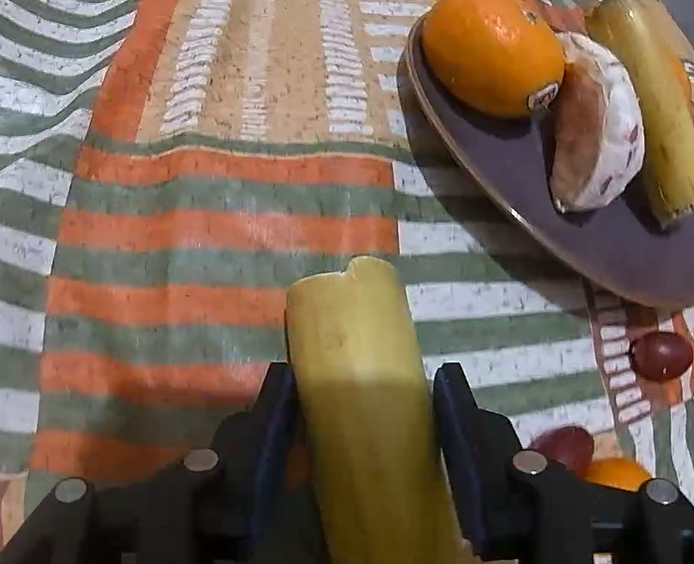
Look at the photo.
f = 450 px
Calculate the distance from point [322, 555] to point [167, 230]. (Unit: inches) 4.3 in.
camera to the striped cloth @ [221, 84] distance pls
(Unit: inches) 6.3 in.
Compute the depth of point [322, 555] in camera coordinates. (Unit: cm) 10.8 cm.
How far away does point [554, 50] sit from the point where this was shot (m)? 0.151 m.
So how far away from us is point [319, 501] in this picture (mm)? 104 mm.
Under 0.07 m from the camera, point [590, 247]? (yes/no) No.
